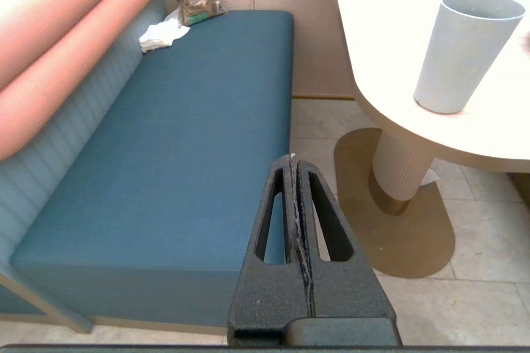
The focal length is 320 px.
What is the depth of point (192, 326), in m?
0.835
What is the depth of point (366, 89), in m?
0.415
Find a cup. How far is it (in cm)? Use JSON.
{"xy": [476, 23], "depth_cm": 30.1}
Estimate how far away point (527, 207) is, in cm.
124.7
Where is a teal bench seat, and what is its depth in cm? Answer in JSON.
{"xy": [131, 248], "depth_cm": 57.8}
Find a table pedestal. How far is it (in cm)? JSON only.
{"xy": [395, 212], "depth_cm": 117.9}
